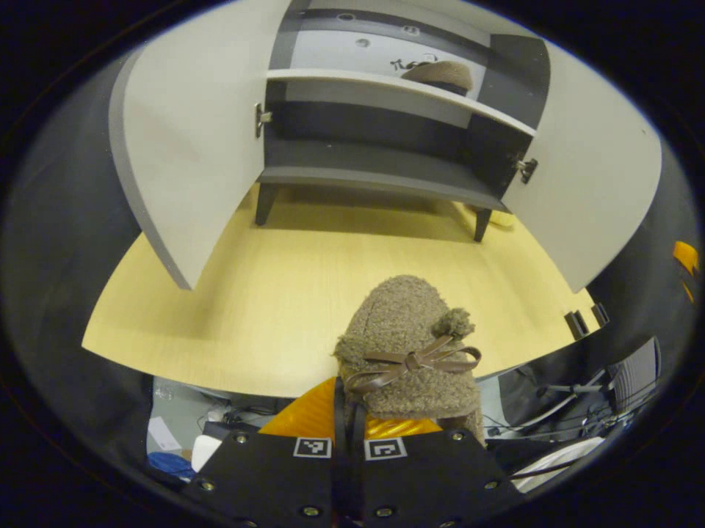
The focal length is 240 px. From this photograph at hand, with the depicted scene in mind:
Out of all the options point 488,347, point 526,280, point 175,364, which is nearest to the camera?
point 175,364

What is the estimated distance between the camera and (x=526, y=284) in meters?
0.340

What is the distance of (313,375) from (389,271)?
0.595 ft

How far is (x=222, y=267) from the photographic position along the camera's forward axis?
0.283 meters

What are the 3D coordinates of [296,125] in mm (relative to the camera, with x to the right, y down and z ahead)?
(-93, -270, 327)

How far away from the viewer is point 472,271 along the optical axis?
341 mm

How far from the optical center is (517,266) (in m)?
0.370

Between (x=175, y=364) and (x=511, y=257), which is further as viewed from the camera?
(x=511, y=257)

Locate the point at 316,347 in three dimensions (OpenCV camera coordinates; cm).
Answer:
(-3.7, 10.0, 23.0)

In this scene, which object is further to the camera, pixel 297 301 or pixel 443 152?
pixel 443 152

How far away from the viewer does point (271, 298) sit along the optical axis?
0.264 meters

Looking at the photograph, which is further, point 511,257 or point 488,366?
point 511,257

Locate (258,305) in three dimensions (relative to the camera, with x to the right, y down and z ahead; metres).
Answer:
(-0.109, 0.055, 0.255)

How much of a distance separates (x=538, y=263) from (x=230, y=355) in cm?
57.2

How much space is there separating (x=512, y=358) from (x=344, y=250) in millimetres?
298

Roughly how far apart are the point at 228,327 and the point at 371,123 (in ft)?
1.349

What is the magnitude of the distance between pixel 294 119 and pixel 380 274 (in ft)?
1.060

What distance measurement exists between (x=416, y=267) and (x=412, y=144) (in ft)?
0.855

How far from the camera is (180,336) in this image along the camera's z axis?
0.203 metres

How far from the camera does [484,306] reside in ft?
0.969

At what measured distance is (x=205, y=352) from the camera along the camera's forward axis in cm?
19.9

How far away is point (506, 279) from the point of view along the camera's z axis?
342mm

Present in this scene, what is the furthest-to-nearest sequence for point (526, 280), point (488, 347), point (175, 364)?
point (526, 280)
point (488, 347)
point (175, 364)
